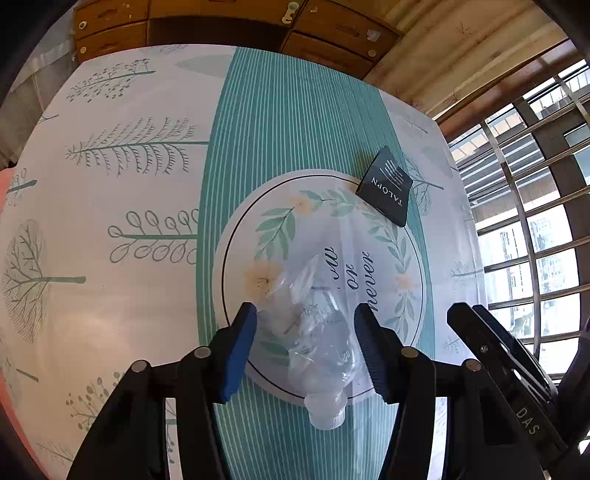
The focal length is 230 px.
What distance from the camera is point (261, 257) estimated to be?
15.8cm

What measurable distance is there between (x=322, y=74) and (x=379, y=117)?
101 mm

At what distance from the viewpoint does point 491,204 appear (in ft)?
4.518

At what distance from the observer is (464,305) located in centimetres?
11.9

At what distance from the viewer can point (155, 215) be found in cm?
13.3

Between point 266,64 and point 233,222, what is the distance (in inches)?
8.72

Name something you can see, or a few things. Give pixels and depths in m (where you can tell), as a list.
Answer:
- crushed clear plastic bottle [317, 332]
- tablecloth [111, 207]
- flat black box [385, 188]: 0.214 m

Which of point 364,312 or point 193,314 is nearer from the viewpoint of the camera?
point 364,312

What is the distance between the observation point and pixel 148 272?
4.86 inches

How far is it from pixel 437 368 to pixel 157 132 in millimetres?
238

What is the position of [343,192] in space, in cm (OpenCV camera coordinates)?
(3.6, -5.6, 20.1)

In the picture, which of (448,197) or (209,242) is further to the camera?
(448,197)

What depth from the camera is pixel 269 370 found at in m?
0.141

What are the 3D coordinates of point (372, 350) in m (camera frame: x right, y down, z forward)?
(0.026, 0.037, 0.079)

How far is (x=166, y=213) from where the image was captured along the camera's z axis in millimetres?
136

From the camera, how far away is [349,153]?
218mm

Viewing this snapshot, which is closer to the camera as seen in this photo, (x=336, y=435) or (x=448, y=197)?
(x=336, y=435)

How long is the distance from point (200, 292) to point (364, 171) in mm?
191
